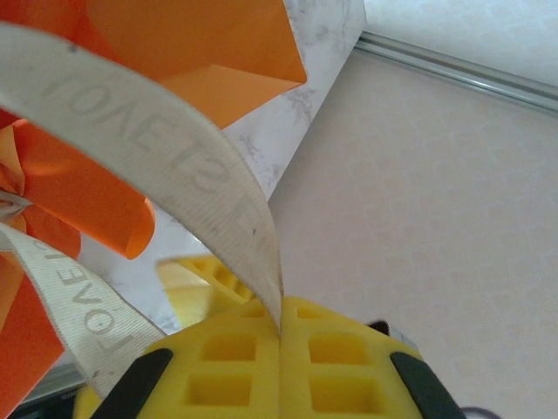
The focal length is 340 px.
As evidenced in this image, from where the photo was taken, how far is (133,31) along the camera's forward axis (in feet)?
0.769

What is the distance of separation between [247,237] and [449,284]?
634 mm

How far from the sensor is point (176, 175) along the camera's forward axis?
0.061m

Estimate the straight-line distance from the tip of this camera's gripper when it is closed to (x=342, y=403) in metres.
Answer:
0.037

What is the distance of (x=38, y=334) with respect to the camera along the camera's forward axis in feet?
0.849

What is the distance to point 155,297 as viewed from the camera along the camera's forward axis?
516mm

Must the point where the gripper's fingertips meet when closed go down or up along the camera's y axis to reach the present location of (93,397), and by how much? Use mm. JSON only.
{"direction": "down", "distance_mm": 32}

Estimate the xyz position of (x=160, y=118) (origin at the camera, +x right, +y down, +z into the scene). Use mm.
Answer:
(-22, -17, 64)

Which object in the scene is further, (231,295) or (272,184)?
(272,184)

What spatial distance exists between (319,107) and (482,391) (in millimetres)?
582

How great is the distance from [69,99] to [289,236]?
66.6cm

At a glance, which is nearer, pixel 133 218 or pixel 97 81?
pixel 97 81

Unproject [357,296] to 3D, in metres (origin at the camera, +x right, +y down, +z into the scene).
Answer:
(0.154, 0.170, 0.656)

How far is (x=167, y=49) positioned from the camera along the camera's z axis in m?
0.244

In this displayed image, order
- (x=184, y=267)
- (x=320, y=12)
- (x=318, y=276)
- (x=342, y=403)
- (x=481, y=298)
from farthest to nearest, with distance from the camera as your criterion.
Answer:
1. (x=318, y=276)
2. (x=481, y=298)
3. (x=320, y=12)
4. (x=184, y=267)
5. (x=342, y=403)

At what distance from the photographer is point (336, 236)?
68.8 cm

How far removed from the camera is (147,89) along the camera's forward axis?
0.216ft

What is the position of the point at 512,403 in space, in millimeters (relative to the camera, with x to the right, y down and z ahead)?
(379, 316, 546)

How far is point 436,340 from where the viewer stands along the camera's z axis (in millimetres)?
598

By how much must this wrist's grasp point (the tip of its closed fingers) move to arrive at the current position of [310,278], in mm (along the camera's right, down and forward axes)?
(66, 114, 597)

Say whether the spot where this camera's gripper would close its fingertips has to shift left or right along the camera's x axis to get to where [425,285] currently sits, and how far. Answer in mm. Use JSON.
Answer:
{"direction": "right", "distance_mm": 267}

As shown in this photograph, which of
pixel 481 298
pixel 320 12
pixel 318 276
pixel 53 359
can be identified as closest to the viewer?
pixel 53 359

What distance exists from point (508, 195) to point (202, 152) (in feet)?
2.219

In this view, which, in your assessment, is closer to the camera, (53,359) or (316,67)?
(53,359)

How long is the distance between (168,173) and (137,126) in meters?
0.011

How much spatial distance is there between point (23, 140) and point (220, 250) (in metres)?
0.182

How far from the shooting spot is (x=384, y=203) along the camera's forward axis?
0.666 meters
